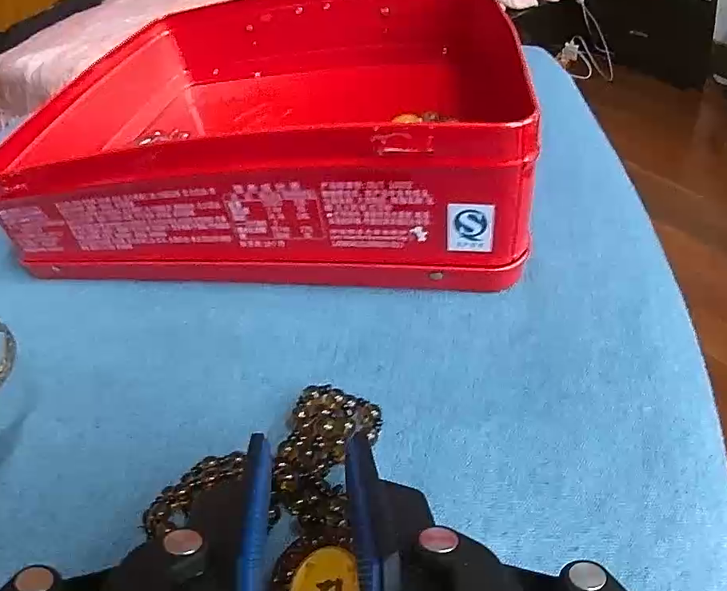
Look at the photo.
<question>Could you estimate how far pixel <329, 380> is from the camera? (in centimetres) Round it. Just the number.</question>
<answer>16</answer>
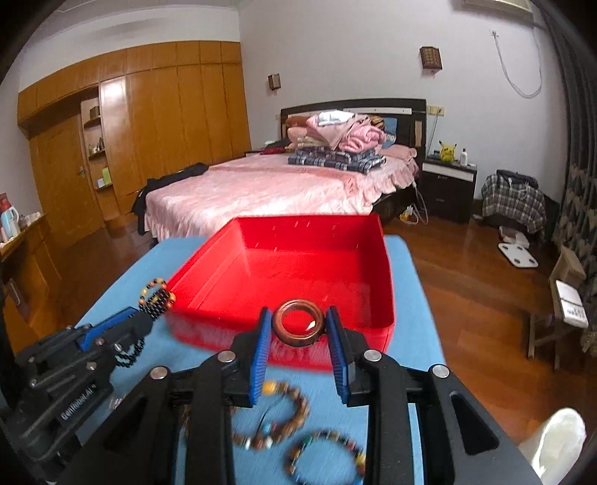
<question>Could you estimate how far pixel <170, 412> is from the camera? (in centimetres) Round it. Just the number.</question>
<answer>5</answer>
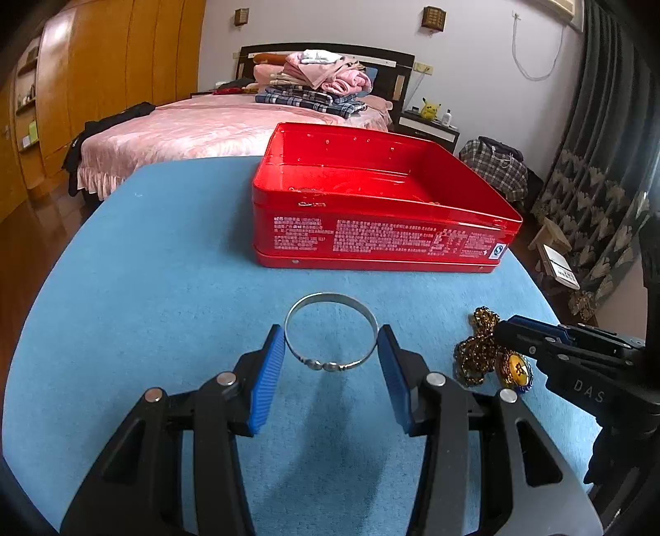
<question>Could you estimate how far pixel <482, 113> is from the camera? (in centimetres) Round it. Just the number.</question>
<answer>163</answer>
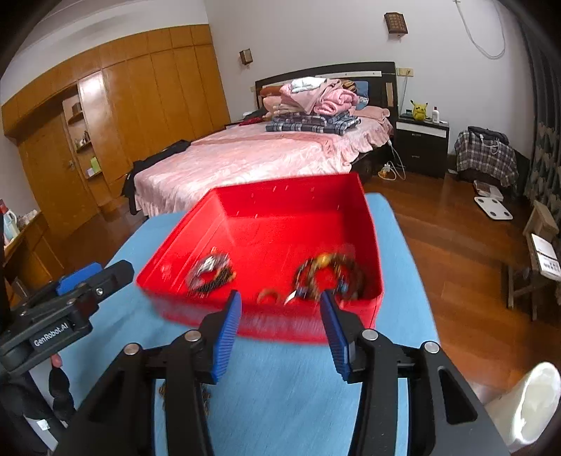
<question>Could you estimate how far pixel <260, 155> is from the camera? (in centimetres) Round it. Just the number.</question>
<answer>92</answer>
